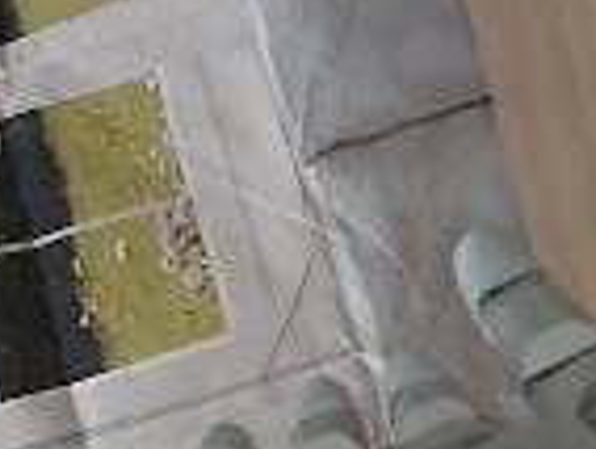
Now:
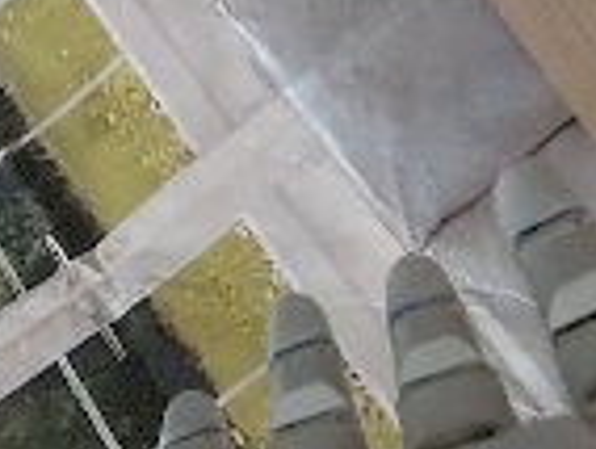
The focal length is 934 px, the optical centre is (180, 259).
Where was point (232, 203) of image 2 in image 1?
[151, 53]
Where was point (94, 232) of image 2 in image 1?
[12, 29]
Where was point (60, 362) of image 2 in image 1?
out of view
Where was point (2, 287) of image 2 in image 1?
out of view
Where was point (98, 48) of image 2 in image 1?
out of view
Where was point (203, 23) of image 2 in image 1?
out of view
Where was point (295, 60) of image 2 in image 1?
out of view
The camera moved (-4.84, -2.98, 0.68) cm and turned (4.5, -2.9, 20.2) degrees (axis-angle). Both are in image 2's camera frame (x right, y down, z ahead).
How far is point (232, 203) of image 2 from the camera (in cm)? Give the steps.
In image 1: (151, 53)
Lens distortion: small, but non-square pixels can throw off triangulation
Depth by eye ≈ 52.7 cm
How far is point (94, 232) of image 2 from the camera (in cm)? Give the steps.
In image 1: (12, 29)
Lens distortion: small, but non-square pixels can throw off triangulation
Depth by eye ≈ 54.0 cm
